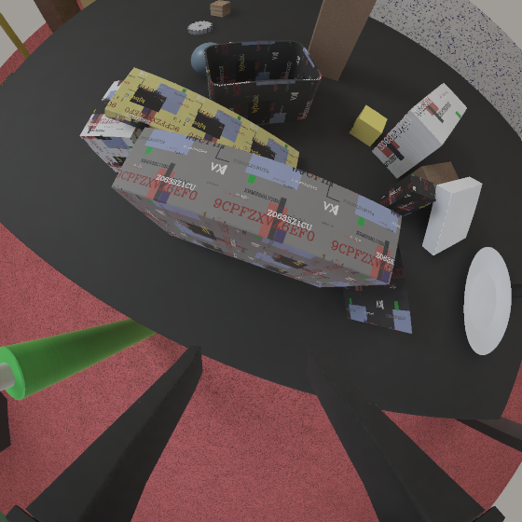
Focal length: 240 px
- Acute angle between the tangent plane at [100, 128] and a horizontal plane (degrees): 0
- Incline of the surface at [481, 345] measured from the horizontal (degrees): 27
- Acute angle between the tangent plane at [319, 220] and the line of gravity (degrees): 90
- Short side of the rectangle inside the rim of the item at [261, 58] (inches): 3.5
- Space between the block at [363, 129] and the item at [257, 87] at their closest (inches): 2.6
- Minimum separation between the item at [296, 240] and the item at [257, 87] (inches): 4.2
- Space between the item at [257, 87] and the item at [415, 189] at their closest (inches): 5.8
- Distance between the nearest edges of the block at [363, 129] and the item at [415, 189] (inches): 3.1
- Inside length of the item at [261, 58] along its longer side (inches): 4.9
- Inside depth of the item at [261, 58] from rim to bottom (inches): 3.0
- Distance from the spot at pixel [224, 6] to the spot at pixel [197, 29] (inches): 4.0
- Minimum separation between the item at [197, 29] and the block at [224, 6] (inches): 2.0
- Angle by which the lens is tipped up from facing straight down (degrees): 8
